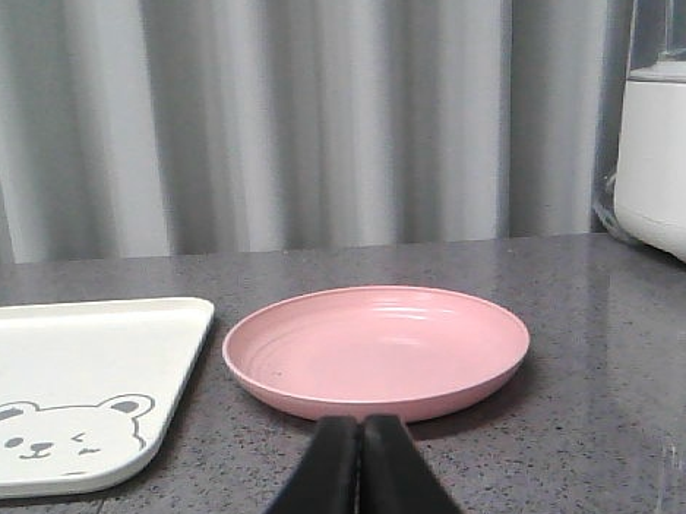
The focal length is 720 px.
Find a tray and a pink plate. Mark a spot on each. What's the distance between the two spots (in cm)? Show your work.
Tray: at (21, 399), depth: about 46.2 cm
Pink plate: at (414, 353), depth: about 49.7 cm
Gap in the image plane: about 25.3 cm
Depth gap = 49.7 - 46.2 = 3.5 cm
Total distance = sqrt(gap in the image plane^2 + depth gap^2) = sqrt(25.3^2 + 3.5^2) = 25.5 cm
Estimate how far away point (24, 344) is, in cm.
54.7
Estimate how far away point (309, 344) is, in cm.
51.6
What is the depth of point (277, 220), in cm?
81.3
